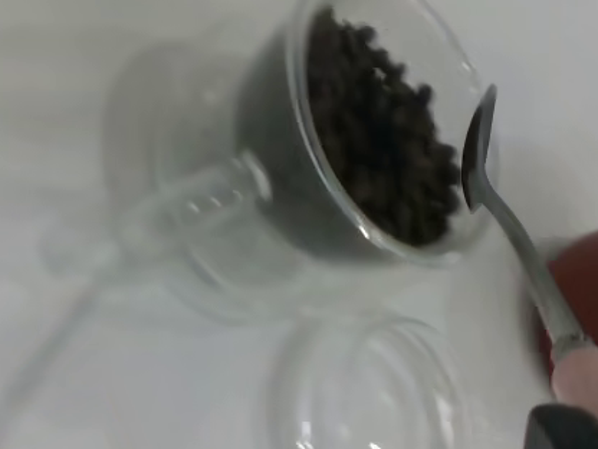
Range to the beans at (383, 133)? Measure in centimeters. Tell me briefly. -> I'd say 27 centimeters.
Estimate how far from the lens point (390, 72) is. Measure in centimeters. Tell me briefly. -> Looks like 28 centimeters.
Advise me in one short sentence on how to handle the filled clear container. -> Grip it gently but securely and keep it steady so that it doesn't break or spill.
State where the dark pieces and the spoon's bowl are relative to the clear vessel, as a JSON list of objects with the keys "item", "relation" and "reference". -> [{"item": "dark pieces", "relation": "in", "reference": "clear vessel"}, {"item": "spoon's bowl", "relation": "next to", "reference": "clear vessel"}]
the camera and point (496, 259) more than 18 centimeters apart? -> Yes
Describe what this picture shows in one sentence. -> A clear glass vessel holding dark, bean-like pieces sits on a white surface, with a metal spoon beside its rim, another clear glass item nearby and part of a red object at the right edge.
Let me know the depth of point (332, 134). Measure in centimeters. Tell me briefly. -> Depth: 26 centimeters.
